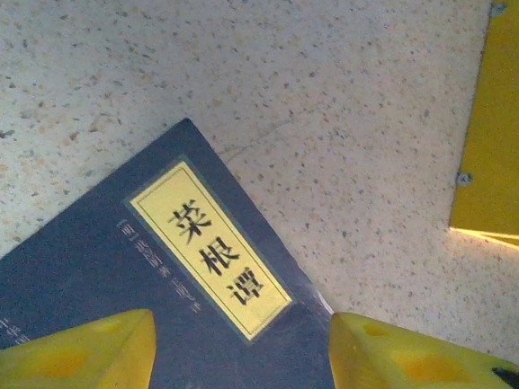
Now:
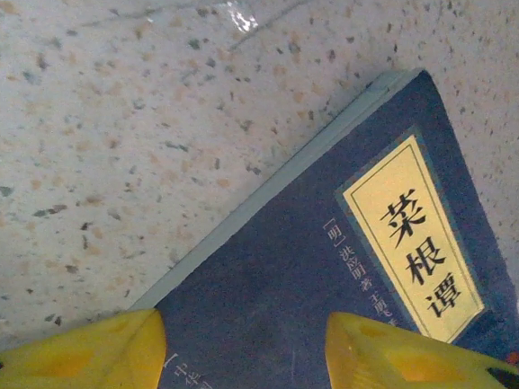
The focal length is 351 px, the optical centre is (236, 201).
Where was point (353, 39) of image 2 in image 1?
[273, 166]
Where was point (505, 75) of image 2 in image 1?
[389, 165]
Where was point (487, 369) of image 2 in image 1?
on the gripper
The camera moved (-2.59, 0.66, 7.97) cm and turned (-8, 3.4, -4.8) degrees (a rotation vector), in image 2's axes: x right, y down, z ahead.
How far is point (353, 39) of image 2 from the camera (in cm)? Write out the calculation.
Match in image 1: (273, 166)
Lens distortion: small
Corrected for the turn = (273, 166) rotated by (8, -3.4, 4.8) degrees = (258, 118)
Shift in x = 258 - 353 = -95 px
Pixels from centre = 258 - 236 = 22 px
Depth = (focal length * move right - pixels from centre * move ahead) / shift = (351 * (-2.59) - 22 * 7.97) / (-95) = (-909.09 - 175.34) / (-95) = -1084.43 / (-95) = 11.4 cm
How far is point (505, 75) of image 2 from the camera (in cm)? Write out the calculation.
Match in image 1: (389, 165)
Lens distortion: small
Corrected for the turn = (389, 165) rotated by (8, -3.4, 4.8) degrees = (372, 128)
Shift in x = 372 - 505 = -133 px
Pixels from centre = 372 - 236 = 136 px
Depth = (focal length * move right - pixels from centre * move ahead) / shift = (351 * (-2.59) - 136 * 7.97) / (-133) = (-909.09 - 1083.92) / (-133) = -1993.01 / (-133) = 15.0 cm
